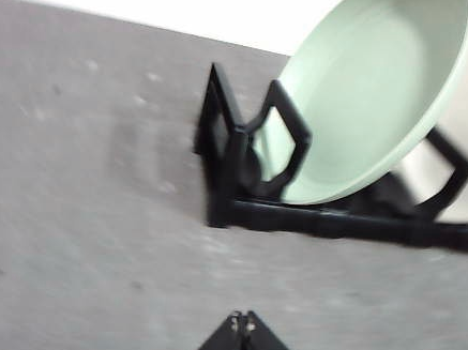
Input: Should the operator aim the camera further right or left to frame the rack at <382, 213> in the middle?
Output: Right.
Input: If someone blew on the green plate at <368, 79> from the side facing away from the middle of the photo, which way would it drift in the image, right or left?
Output: Left.
